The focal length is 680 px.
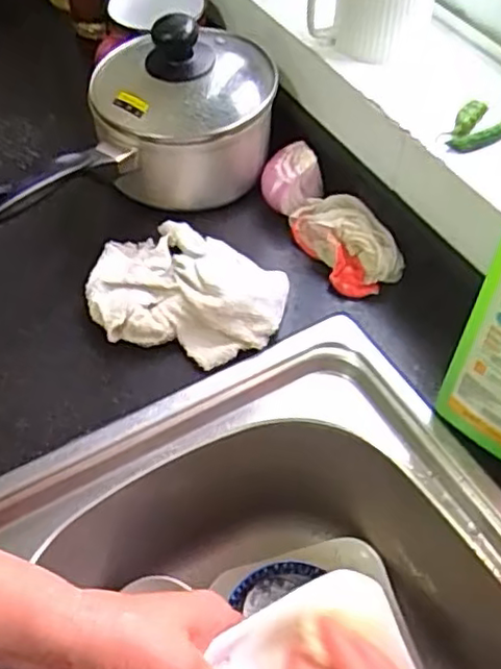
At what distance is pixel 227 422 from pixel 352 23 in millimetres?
357

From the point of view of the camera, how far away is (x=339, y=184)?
0.605 m

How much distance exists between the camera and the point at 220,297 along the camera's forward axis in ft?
1.716

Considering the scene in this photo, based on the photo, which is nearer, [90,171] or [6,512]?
[6,512]

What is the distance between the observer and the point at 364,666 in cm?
34.8

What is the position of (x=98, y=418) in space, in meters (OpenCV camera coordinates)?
(-0.113, 0.063, 0.500)

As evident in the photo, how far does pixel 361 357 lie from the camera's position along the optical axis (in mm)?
539

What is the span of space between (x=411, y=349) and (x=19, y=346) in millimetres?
314

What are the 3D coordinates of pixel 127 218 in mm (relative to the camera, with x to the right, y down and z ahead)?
(-112, -105, 630)

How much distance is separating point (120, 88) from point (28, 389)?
26.9 cm

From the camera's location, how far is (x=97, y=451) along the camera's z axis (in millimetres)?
489

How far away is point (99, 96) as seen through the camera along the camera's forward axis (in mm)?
594

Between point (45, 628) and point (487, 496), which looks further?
point (487, 496)

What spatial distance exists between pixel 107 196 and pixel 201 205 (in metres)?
0.086

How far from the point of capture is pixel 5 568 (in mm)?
334

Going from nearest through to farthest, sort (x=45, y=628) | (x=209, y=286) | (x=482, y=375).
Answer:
(x=45, y=628) → (x=482, y=375) → (x=209, y=286)

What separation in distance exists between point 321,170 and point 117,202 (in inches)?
7.36

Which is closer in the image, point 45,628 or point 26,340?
point 45,628

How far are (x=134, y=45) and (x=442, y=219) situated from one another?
33.4 cm

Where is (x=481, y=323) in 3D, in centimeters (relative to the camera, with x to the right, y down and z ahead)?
(14.2, -0.6, 41.5)

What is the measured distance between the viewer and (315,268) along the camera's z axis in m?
0.594

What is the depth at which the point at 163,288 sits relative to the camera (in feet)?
1.757

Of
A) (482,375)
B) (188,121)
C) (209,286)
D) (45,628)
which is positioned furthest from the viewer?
(188,121)
